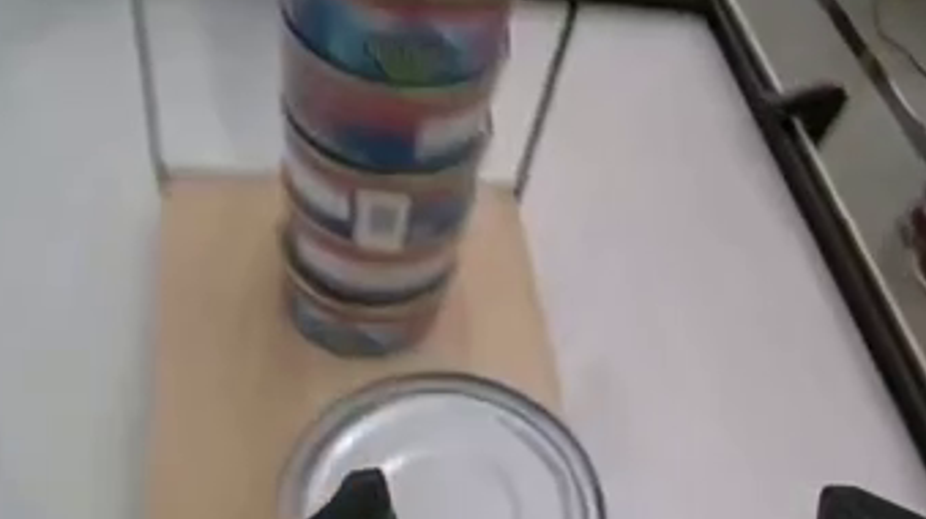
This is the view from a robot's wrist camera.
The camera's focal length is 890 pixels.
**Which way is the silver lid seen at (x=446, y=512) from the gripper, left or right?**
To reach the silver lid seen at (x=446, y=512), the hand has to go left.

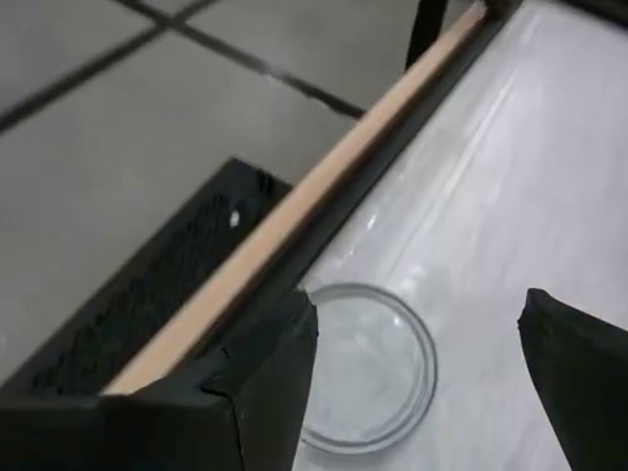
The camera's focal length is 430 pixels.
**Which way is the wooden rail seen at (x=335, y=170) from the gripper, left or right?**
To reach the wooden rail seen at (x=335, y=170), the hand has to go left.

